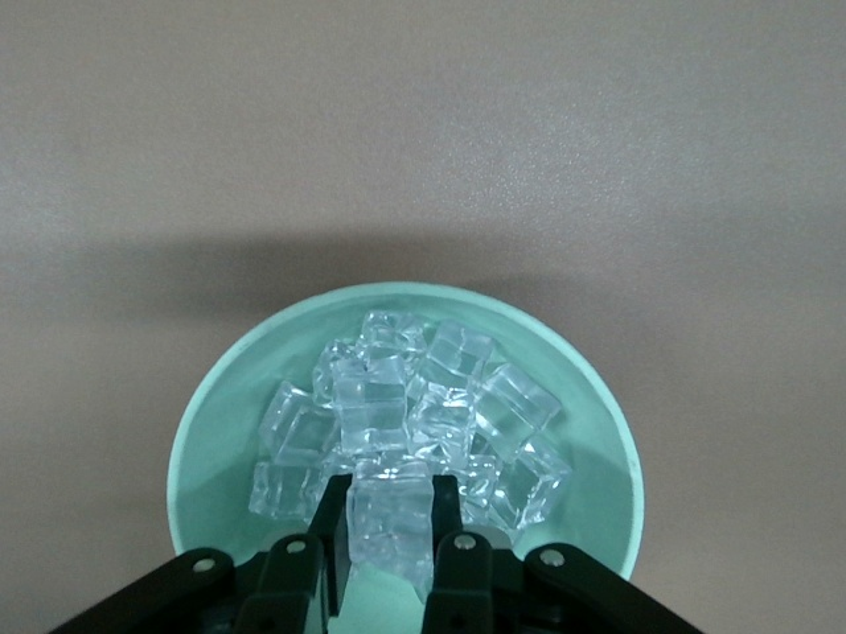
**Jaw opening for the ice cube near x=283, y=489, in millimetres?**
20 millimeters

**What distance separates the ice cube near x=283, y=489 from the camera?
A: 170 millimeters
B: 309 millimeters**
A: 170 millimeters

